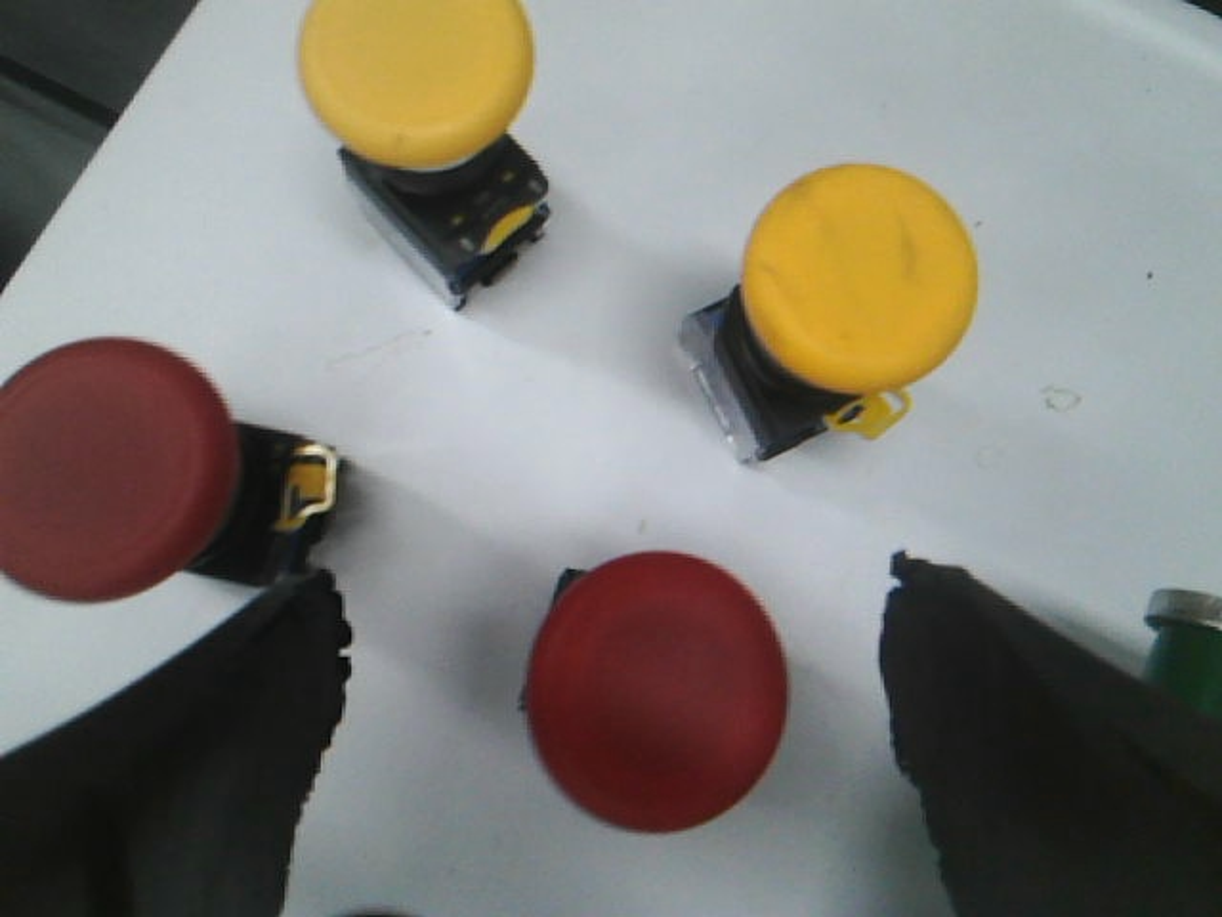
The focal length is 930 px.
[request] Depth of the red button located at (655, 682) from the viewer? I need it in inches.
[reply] 5.3 in
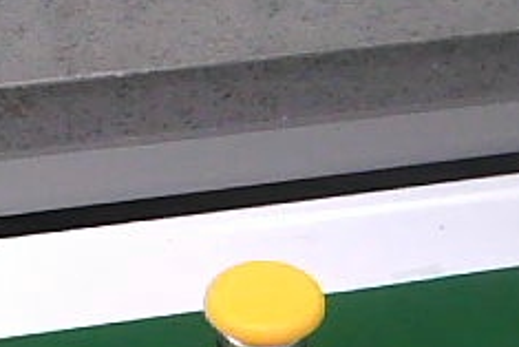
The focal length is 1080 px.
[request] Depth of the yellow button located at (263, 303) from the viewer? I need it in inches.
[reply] 13.2 in
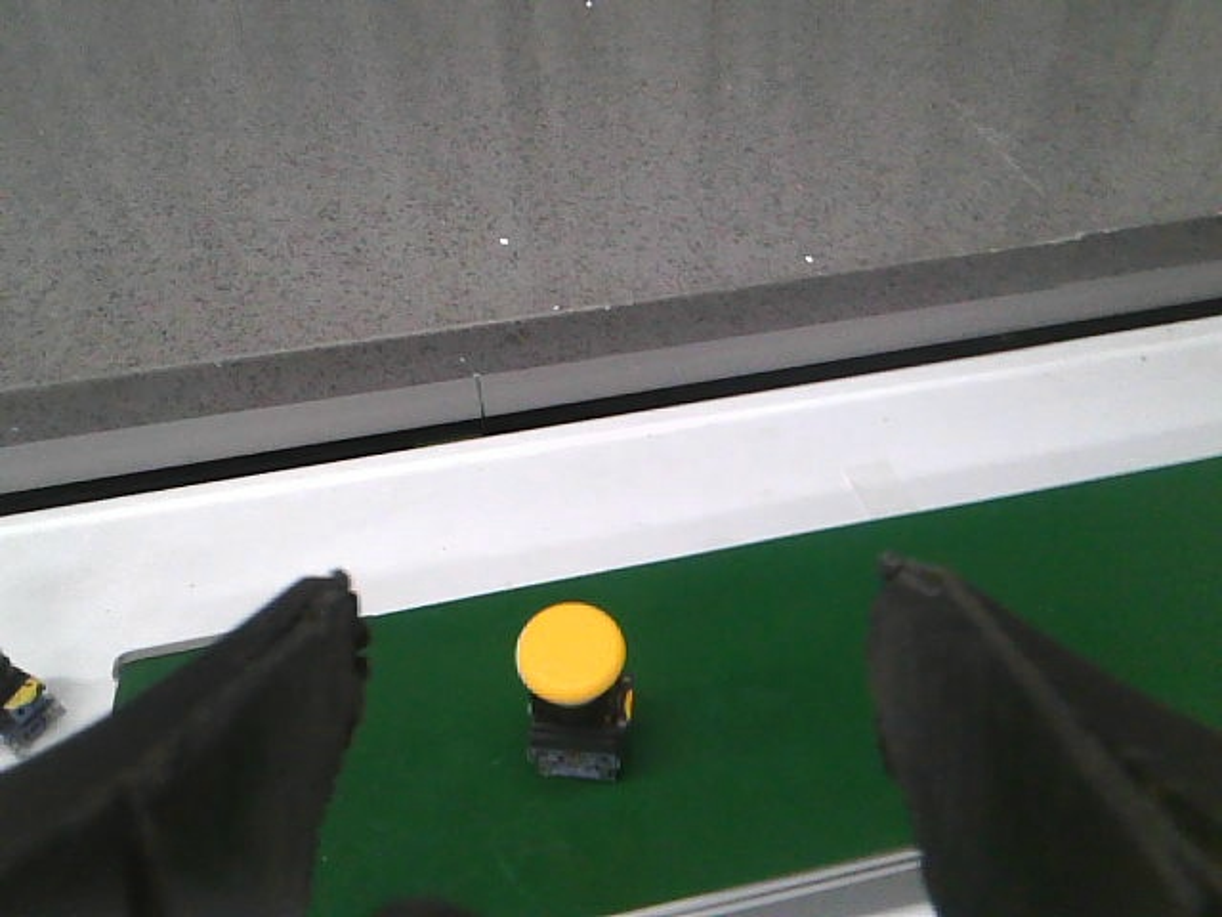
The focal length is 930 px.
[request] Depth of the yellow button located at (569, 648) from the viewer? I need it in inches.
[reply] 13.2 in
